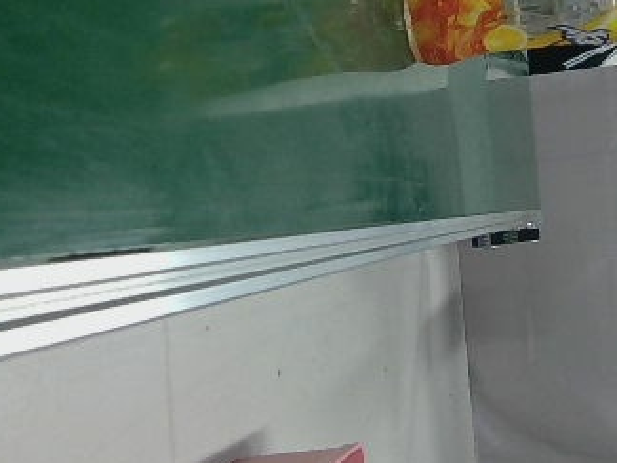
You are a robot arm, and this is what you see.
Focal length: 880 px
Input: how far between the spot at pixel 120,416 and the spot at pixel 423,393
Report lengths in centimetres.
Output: ~88.0 cm
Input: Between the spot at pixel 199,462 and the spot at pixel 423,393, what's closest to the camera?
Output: the spot at pixel 199,462
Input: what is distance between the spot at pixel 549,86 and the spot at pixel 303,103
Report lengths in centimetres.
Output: ~144.6 cm
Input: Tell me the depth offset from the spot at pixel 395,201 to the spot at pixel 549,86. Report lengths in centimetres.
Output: ~119.3 cm
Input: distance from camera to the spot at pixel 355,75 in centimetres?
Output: ~45.5 cm
